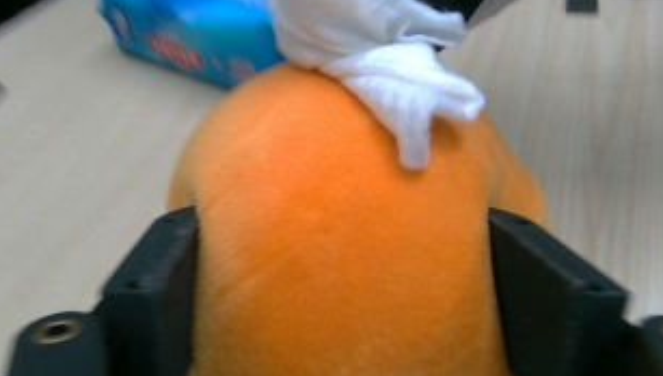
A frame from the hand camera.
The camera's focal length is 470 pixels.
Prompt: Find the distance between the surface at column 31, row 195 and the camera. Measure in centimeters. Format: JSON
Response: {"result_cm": 27.5}

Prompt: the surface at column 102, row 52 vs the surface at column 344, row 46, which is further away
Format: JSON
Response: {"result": "surface at column 102, row 52"}

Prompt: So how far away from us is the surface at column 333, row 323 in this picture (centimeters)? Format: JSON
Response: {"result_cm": 7.7}

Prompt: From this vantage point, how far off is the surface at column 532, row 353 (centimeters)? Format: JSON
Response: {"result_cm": 7.7}

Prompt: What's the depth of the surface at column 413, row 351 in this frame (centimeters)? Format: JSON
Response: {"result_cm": 7.7}

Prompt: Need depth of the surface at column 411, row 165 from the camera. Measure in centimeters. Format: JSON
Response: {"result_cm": 8.7}

